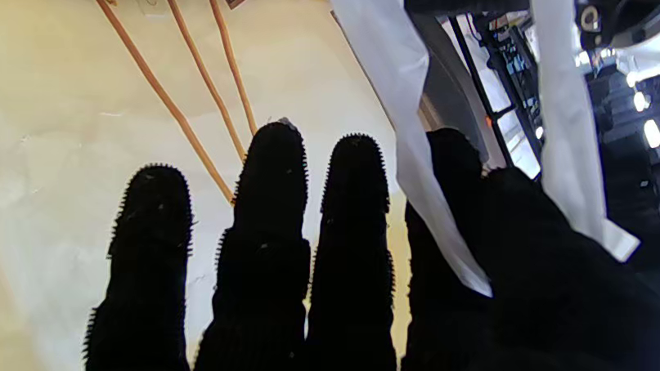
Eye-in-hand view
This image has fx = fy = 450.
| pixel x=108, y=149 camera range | 0.443 m. |
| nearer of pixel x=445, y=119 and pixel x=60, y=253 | Pixel x=60, y=253. |
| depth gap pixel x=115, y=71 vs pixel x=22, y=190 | 0.103 m. |
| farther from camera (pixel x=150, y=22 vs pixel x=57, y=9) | Pixel x=150, y=22. |
